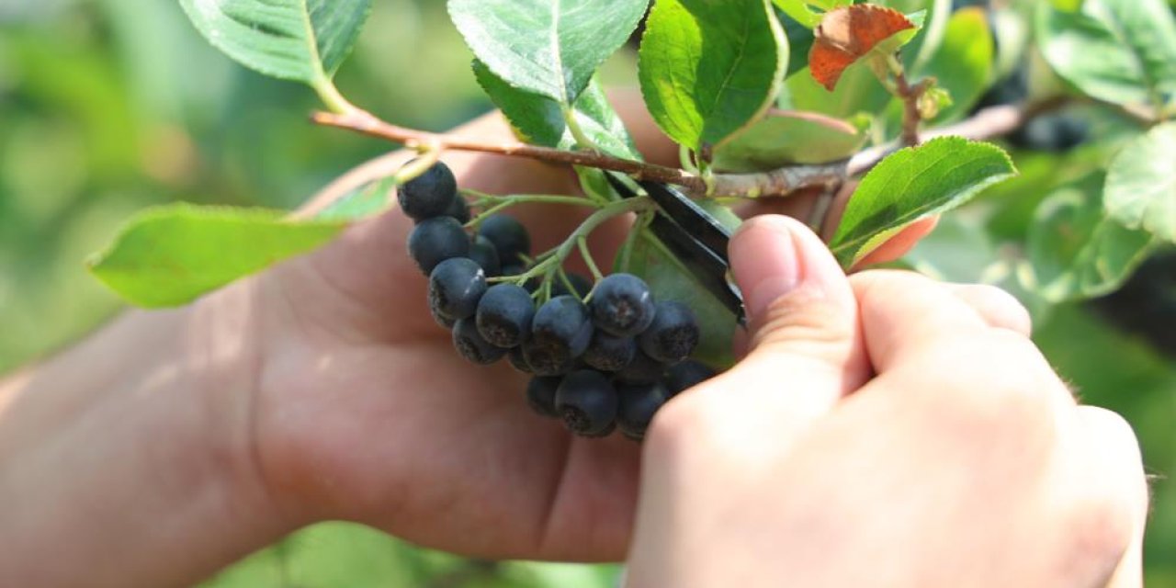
Input: farther from camera: the surface at 301,385 or the green leaf located at 198,251?
Output: The surface at 301,385
Input: depth of the surface at 760,385
Output: 0.384 meters
Input: Say which is more distant from the camera: the surface at 196,424 or the aronia berry cluster located at 550,326.
Output: The surface at 196,424
Input: Under 0.6 meters from the camera, the surface at 732,422? Write 1 for yes and 0 for no.
Output: 1
Input: Does the pruning shears located at 689,238 sit beyond the 0.21 meters mark from the camera? Write 1 for yes and 0 for no.
Output: 1
Input: Let me check the distance from the pruning shears located at 689,238 to the aronia berry cluster located at 550,326.
Output: 0.042 meters
